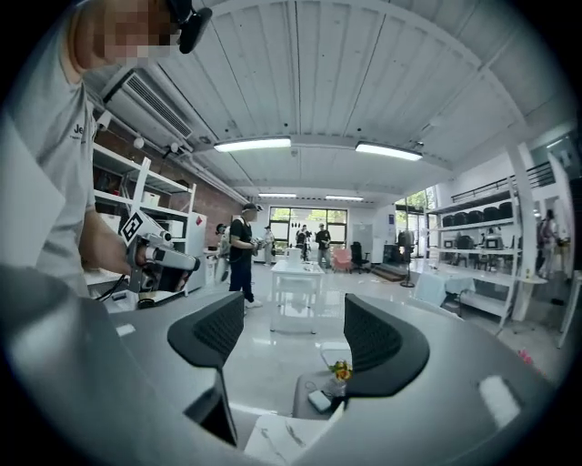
distance camera the spot at pixel column 202, row 260
In feet, please.
Answer: 8.6 ft
Does the camera see the spot at pixel column 358, row 268 from a shorter distance than the spot at pixel column 212, row 207? Answer yes or no.
Answer: no
Compared with the spot at pixel column 165, row 209, is the spot at pixel column 283, row 243 closer to the camera? Answer yes or no.
Answer: no
